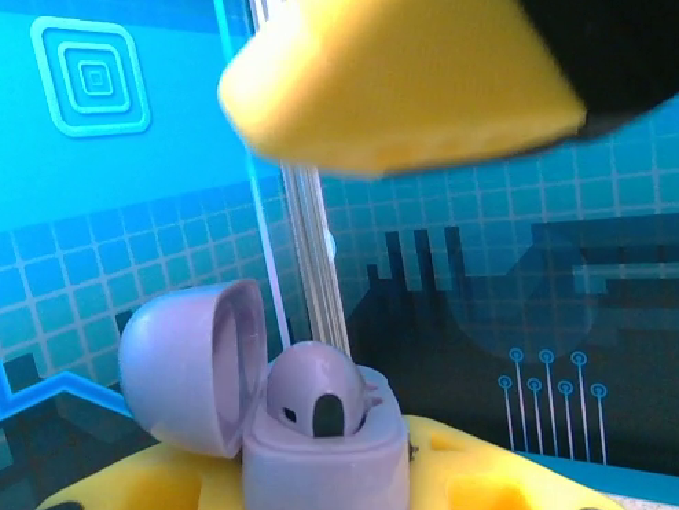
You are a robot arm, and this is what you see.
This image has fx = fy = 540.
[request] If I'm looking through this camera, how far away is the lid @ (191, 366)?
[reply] About 5.8 cm from the camera.
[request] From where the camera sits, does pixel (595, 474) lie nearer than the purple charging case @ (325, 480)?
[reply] no
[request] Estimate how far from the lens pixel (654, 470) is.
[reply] Approximately 62.6 cm.
